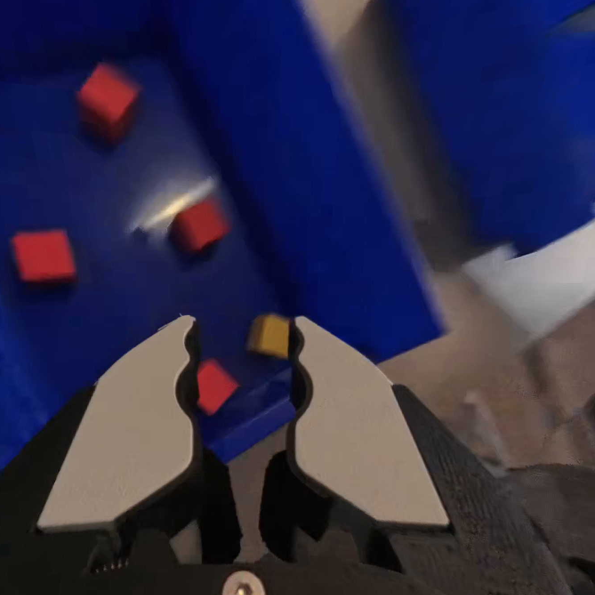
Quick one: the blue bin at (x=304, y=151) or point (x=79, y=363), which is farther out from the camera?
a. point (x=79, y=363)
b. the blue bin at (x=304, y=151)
b
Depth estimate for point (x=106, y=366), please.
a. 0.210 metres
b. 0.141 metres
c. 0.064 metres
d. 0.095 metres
a
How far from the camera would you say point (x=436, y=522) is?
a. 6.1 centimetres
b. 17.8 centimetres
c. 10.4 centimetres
a
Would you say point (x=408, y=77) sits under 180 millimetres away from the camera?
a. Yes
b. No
b
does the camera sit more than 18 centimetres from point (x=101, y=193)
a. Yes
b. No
a
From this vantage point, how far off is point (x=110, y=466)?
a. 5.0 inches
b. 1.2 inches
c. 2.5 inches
c
